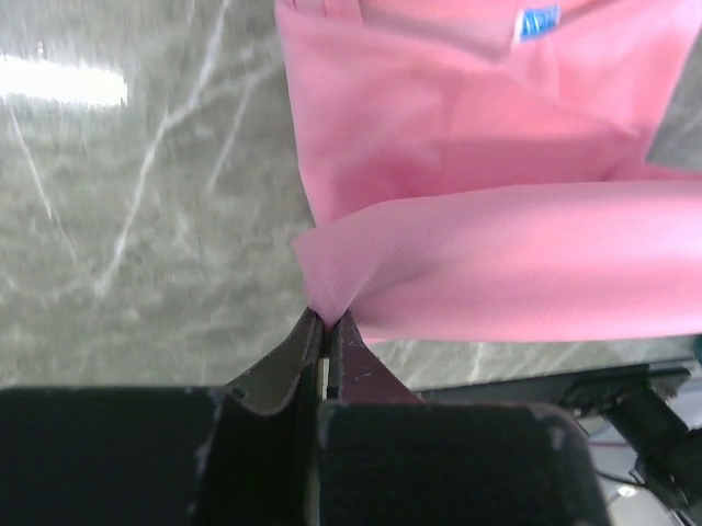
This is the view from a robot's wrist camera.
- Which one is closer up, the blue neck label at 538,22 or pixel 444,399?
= blue neck label at 538,22
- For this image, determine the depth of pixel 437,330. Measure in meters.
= 0.155
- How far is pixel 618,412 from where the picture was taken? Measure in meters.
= 0.497
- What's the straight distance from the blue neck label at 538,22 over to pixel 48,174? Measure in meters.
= 0.238
